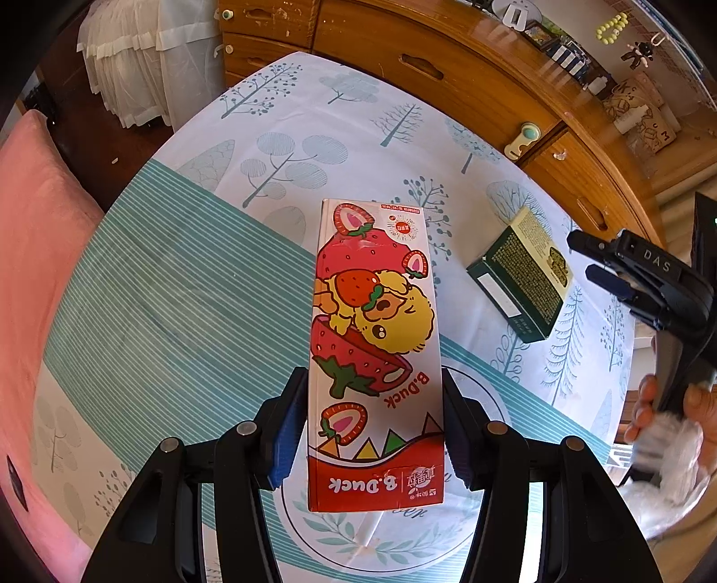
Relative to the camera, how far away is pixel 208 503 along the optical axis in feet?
0.456

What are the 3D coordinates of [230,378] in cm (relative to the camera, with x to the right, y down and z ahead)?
(-9.6, 4.8, 16.6)

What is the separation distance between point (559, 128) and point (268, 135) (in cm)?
43.6

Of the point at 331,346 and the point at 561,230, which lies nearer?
the point at 331,346

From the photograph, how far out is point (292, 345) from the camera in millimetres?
181

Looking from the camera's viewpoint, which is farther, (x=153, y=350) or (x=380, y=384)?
(x=153, y=350)

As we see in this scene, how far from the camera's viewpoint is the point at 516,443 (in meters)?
0.064

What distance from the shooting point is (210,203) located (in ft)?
0.610

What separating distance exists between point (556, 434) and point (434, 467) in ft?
0.739

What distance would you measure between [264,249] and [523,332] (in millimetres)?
224

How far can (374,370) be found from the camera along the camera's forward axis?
9.9 centimetres

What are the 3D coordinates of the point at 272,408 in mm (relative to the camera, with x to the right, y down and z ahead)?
(-32, 33, 83)

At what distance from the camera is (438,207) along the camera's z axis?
23.2 cm

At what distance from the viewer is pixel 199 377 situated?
0.528 ft

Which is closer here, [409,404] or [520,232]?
[409,404]

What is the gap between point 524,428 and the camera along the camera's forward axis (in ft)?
0.684

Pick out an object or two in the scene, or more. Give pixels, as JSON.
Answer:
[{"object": "pink cushioned seat", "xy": [32, 269]}]

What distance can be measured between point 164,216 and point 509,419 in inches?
13.67
